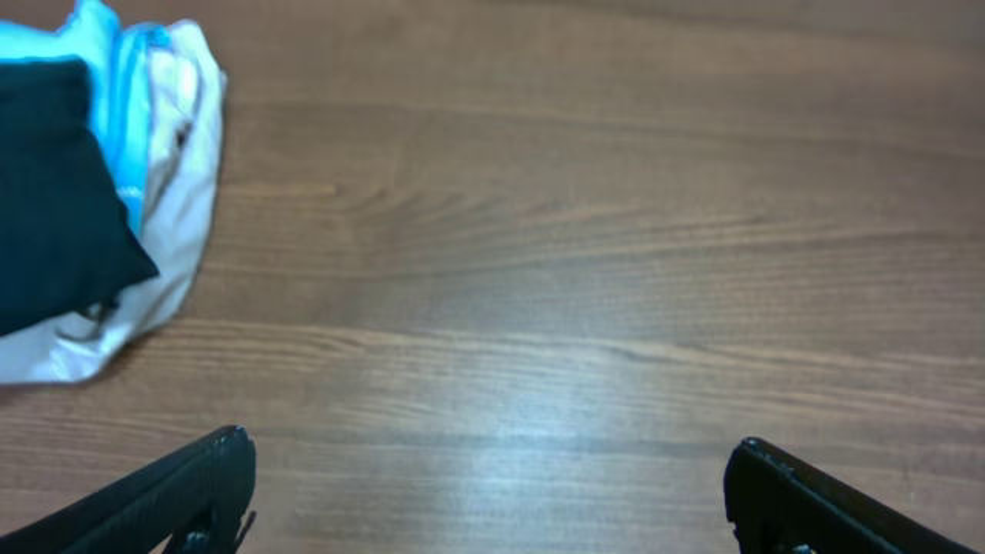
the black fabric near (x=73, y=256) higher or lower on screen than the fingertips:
higher
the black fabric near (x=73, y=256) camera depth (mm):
255
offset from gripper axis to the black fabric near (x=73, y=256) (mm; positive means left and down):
(+216, +30)
